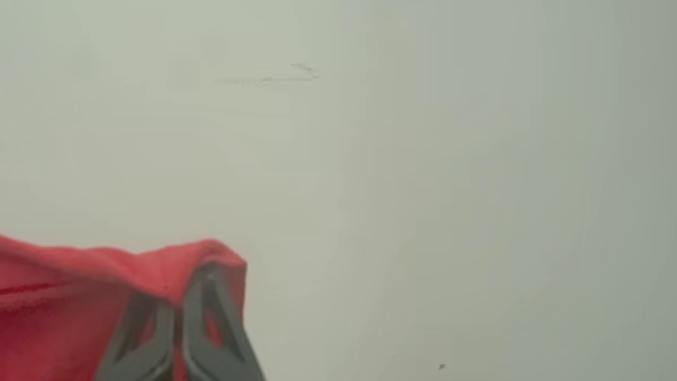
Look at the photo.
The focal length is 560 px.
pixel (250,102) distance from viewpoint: 58.8 cm.
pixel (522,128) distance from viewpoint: 63.0 cm.
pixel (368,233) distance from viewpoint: 59.4 cm.
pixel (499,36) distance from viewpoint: 63.0 cm.
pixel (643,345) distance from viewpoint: 62.5 cm.
